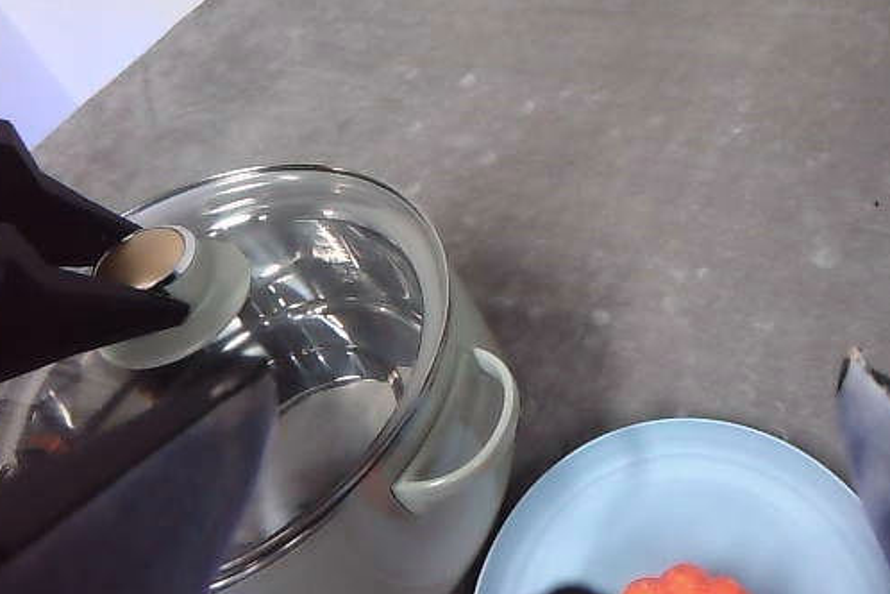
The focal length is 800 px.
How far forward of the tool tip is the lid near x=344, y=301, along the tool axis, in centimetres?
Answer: roughly 31.9 cm
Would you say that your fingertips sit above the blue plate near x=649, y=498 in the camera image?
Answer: yes
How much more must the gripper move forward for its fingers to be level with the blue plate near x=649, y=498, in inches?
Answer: roughly 8.9 in
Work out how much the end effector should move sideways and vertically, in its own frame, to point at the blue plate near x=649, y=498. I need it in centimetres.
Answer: 4.8 cm right / 21.4 cm down
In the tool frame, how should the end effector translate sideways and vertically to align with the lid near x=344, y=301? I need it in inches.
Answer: 5.1 in left / 5.8 in down
